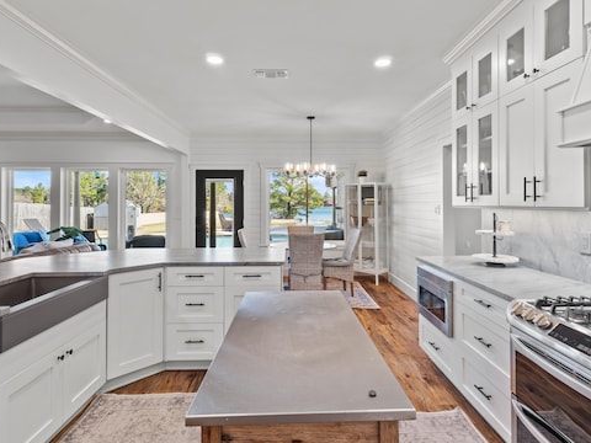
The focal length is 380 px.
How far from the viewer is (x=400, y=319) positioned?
15.0ft

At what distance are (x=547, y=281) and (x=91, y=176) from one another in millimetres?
7525

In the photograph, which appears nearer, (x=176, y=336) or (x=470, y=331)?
(x=470, y=331)

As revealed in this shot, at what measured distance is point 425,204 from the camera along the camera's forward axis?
526 cm

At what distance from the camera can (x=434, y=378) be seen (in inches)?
117

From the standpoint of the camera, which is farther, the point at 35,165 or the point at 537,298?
the point at 35,165

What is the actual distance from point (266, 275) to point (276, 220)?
14.7ft

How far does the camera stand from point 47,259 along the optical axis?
3239 mm

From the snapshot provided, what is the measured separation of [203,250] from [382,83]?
9.13ft

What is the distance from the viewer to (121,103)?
4.48 m

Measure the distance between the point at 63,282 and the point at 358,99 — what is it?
3993mm

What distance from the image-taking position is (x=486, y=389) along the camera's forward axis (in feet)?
7.25

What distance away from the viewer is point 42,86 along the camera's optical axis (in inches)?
119

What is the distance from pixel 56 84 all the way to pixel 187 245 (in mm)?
4325

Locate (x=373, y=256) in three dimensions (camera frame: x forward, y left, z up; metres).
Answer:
(7.02, -1.44, -0.65)

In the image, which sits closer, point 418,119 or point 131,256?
point 131,256

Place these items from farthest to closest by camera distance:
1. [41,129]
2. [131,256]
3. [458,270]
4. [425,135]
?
[41,129]
[425,135]
[131,256]
[458,270]

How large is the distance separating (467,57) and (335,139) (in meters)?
4.29

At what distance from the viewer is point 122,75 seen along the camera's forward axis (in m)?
4.12

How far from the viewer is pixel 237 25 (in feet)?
9.93

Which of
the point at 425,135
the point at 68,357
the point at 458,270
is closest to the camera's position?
the point at 68,357

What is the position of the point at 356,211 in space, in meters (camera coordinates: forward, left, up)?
(7.10, -1.14, 0.20)

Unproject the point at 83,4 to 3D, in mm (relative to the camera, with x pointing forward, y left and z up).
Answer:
(2688, 1499, 1534)
